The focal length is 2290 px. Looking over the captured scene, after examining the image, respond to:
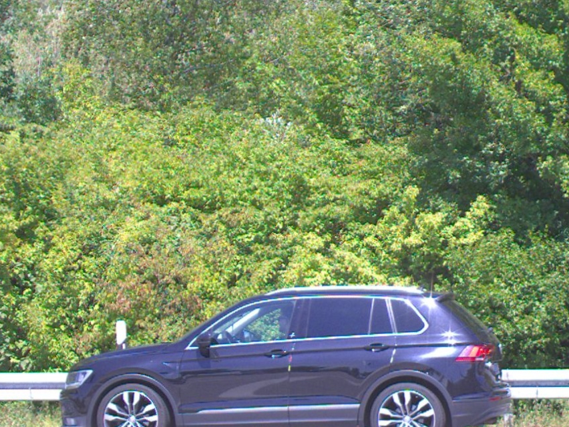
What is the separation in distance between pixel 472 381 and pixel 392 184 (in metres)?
6.10

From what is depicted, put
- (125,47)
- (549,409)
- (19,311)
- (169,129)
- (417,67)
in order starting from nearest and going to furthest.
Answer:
(549,409)
(19,311)
(417,67)
(169,129)
(125,47)

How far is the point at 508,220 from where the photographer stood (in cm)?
2691

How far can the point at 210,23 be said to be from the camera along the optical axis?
126 ft

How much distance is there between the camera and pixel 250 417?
2228 cm

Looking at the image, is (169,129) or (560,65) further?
(169,129)

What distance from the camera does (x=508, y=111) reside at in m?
27.2

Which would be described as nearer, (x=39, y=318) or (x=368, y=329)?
(x=368, y=329)

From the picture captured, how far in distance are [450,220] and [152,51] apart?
13252mm

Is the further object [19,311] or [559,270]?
[19,311]

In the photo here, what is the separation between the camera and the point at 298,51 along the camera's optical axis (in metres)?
37.7

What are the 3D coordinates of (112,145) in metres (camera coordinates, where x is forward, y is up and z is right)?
(31.26, 0.92, -2.34)

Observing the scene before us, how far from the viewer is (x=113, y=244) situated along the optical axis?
29.7m

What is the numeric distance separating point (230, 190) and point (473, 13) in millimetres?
5266

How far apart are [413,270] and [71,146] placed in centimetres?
755

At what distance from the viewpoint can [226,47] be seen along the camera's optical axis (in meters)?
39.4

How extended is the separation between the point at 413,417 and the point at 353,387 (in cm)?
64

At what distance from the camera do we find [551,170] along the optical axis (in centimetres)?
2953

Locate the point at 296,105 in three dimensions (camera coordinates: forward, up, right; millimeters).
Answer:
(37306, 1737, 192)

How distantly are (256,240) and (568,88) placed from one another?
4.99 m

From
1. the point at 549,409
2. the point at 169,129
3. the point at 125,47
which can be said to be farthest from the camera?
the point at 125,47

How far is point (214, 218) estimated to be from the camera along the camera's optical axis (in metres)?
30.2

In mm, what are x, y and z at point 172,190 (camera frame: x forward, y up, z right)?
(31483, 320, -1533)
